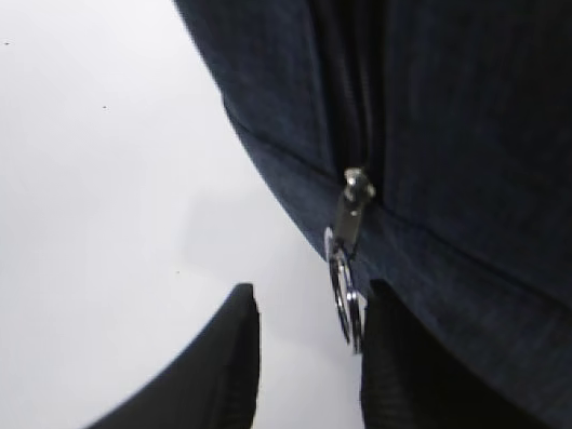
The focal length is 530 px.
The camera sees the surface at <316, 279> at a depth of 196 millimetres.
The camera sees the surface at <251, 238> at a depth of 214 millimetres.
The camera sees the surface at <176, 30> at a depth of 296 millimetres.
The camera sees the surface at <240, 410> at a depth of 95 millimetres.
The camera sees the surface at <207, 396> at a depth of 76 millimetres.
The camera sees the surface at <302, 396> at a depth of 177 millimetres.
